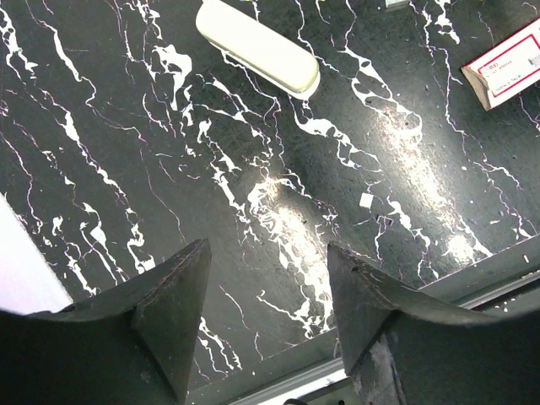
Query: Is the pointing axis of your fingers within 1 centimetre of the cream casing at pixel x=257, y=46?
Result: No.
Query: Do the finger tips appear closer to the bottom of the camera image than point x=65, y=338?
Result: No.
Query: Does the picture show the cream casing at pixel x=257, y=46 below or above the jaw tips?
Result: Above.
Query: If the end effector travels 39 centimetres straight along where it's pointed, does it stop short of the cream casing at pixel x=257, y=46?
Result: No.
